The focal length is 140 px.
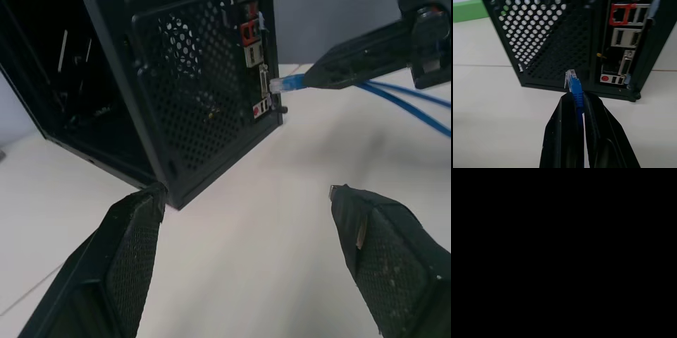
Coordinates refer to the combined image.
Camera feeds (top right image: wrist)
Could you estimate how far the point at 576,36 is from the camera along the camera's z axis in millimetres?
152

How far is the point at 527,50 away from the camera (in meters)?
0.18

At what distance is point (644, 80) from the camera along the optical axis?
0.574 feet

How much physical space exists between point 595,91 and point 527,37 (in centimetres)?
12.3

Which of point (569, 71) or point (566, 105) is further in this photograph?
point (569, 71)

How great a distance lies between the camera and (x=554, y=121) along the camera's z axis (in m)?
0.07

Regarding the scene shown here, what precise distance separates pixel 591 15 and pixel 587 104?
0.313 feet

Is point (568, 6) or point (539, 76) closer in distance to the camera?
point (568, 6)

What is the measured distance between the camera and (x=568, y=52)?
0.17 meters

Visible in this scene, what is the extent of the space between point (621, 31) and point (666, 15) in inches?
1.44

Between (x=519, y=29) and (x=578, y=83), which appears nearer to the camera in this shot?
(x=578, y=83)

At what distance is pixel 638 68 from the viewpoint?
165 mm

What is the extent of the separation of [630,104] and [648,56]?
8.0 centimetres

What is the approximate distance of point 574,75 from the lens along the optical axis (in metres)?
0.11

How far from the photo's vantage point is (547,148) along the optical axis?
0.06 m

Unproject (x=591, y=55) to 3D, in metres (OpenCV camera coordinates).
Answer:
(0.034, -0.034, 0.166)

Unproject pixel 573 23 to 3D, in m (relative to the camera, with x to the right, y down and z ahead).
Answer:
(0.011, -0.062, 0.141)
